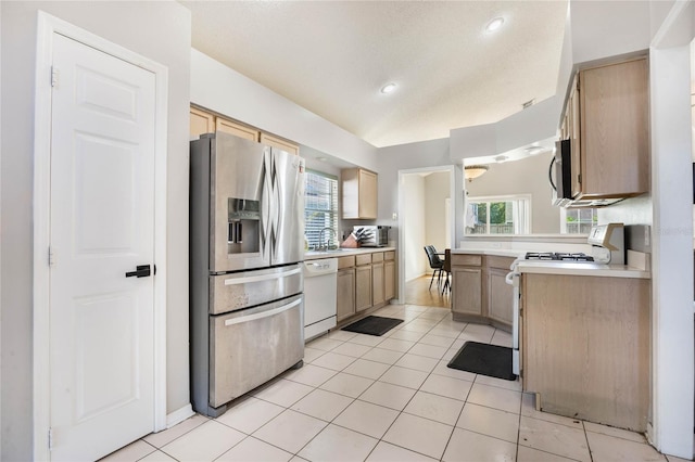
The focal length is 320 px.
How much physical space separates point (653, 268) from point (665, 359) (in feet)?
1.57

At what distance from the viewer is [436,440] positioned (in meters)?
1.78

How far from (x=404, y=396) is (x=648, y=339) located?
58.6 inches

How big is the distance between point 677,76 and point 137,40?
2.92 meters

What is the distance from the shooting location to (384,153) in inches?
210

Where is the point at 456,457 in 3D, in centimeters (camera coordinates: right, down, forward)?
(56, 115, 164)

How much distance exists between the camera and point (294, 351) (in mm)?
2660

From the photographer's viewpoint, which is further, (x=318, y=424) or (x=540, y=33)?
(x=540, y=33)

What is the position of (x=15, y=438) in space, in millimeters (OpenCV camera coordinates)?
(-1429, 895, 1389)

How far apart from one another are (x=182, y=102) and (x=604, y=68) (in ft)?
8.53

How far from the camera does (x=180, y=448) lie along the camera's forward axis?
5.68ft

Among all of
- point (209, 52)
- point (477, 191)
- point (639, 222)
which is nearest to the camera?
point (639, 222)

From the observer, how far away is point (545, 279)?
2.10m

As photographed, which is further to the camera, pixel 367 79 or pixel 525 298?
pixel 367 79

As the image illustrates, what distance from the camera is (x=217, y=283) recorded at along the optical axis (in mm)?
2074

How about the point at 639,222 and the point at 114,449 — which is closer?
the point at 114,449

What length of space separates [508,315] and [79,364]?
3.77 meters

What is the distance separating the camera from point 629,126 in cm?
189

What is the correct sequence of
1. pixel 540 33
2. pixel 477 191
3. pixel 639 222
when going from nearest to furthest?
pixel 639 222, pixel 540 33, pixel 477 191

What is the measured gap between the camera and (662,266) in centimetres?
170

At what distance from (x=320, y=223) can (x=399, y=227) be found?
1.28 m

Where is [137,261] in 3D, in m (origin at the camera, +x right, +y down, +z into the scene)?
(-1.18, 0.17, 1.81)

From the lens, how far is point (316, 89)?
12.5 feet
